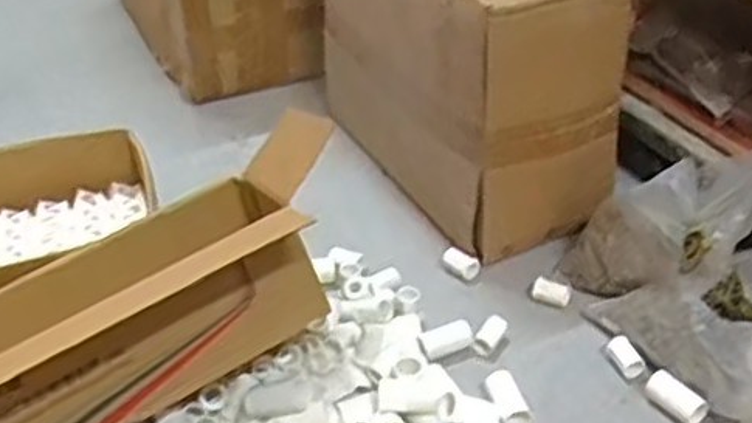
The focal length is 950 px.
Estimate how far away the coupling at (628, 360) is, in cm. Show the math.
Edges: (611, 338), (638, 377)
Physical size: about 5.1 cm
Size in pixels = sqrt((638 - 611)^2 + (377 - 338)^2) = 47 px
Distance = focal length * physical size / size in pixels = 950 * 5.1 / 47 = 103.1 cm
